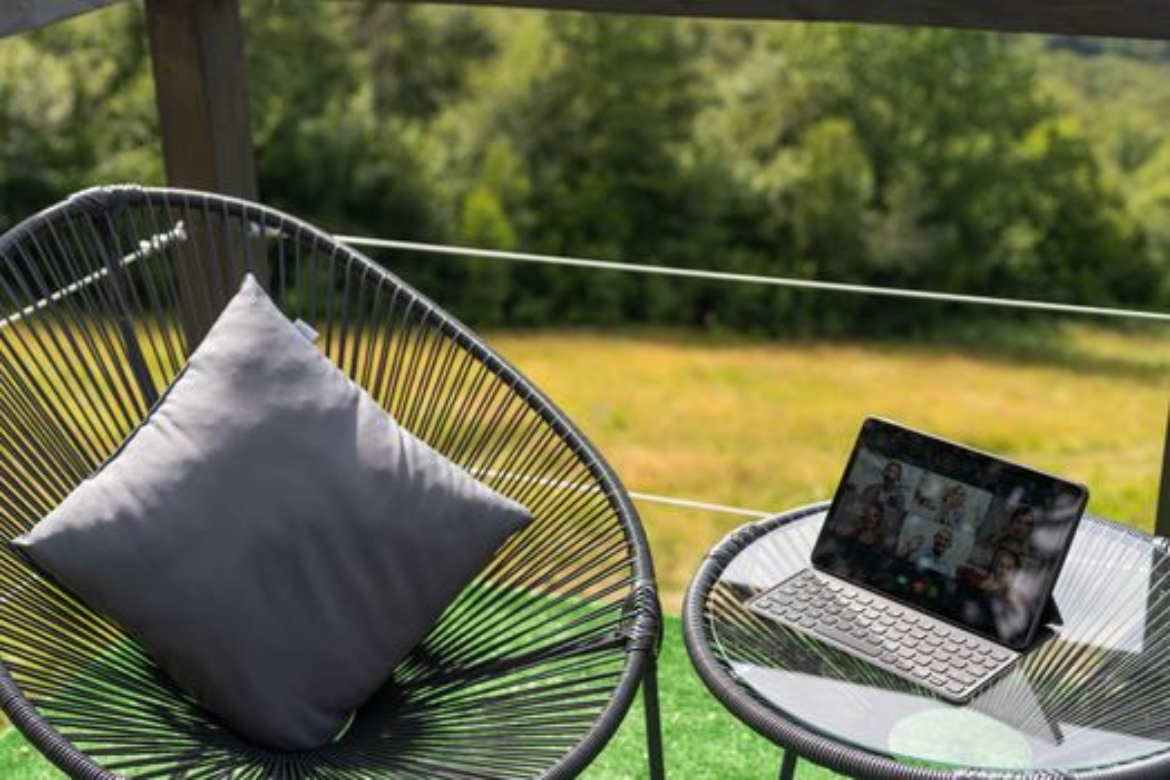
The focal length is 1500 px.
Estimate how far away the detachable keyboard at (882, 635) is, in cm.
143.9
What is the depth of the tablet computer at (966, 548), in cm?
146.2
